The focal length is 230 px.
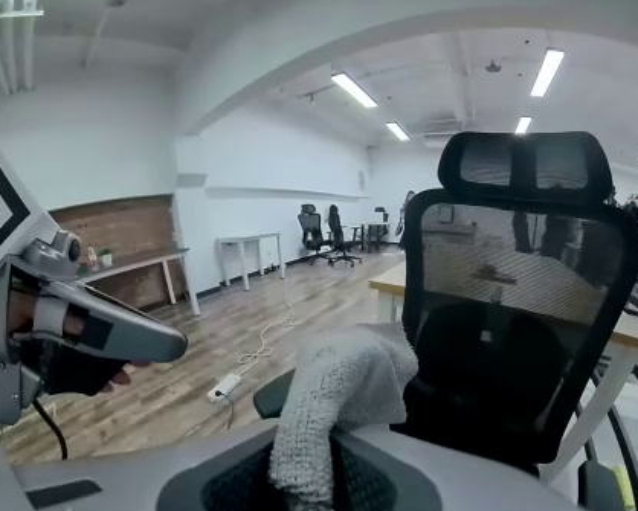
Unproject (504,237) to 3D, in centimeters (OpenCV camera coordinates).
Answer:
(38.3, -5.4, 41.7)

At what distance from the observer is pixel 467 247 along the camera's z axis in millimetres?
467

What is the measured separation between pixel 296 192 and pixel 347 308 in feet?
9.460

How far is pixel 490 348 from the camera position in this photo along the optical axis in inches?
15.47

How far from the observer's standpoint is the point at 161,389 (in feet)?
3.660

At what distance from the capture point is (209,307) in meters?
2.505

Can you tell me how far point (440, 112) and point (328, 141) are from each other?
2602 millimetres

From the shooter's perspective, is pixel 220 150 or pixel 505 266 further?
pixel 220 150

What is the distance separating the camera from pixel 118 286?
6.987ft

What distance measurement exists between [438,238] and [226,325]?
79.46 inches

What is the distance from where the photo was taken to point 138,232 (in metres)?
2.362

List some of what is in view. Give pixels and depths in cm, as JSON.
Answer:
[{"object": "chair", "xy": [521, 310], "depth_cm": 36.8}, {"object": "cloth", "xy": [338, 391], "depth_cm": 8.6}]

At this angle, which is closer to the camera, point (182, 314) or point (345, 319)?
point (345, 319)

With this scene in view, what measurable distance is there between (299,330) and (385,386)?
1.890 meters

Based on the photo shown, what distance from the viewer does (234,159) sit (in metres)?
3.259

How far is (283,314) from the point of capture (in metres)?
2.229

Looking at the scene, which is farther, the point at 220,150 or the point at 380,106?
the point at 380,106

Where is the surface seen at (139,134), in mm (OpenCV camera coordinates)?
(-1992, -1482, 2167)
